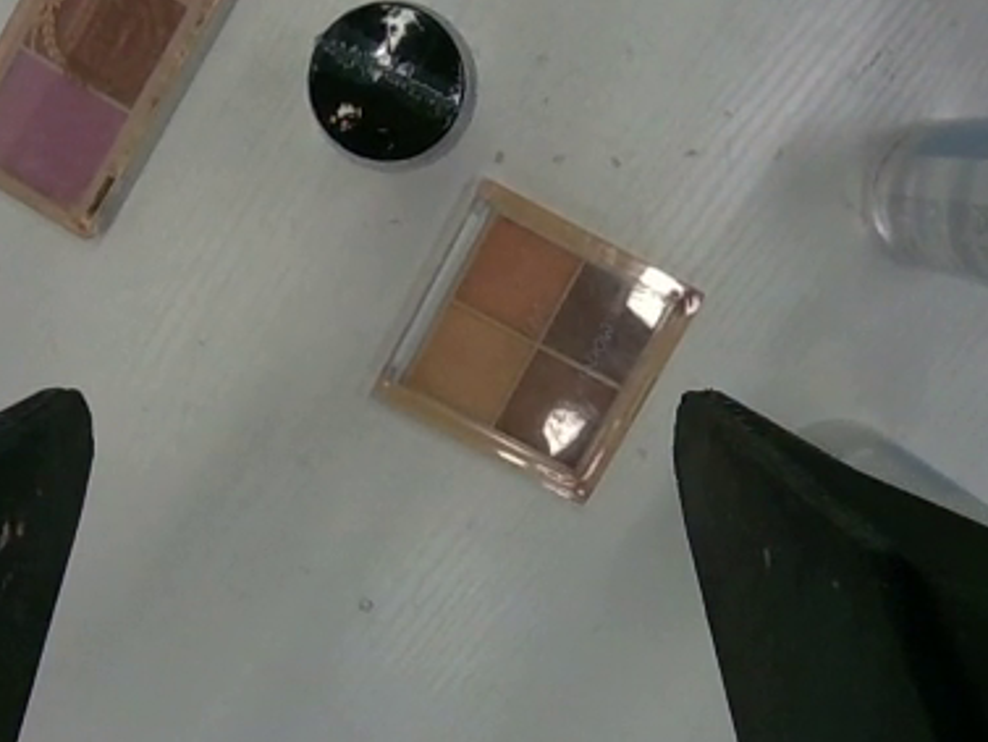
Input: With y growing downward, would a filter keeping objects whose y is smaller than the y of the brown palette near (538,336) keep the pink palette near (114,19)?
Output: yes
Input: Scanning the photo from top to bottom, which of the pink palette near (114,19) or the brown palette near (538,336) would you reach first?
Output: the pink palette
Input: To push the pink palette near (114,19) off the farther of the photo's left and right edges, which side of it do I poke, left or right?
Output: left
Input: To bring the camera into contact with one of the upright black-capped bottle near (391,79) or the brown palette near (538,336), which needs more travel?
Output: the brown palette
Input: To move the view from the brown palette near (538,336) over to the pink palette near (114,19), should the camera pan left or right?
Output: left
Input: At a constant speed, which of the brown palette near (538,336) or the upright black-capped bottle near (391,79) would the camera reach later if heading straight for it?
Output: the brown palette
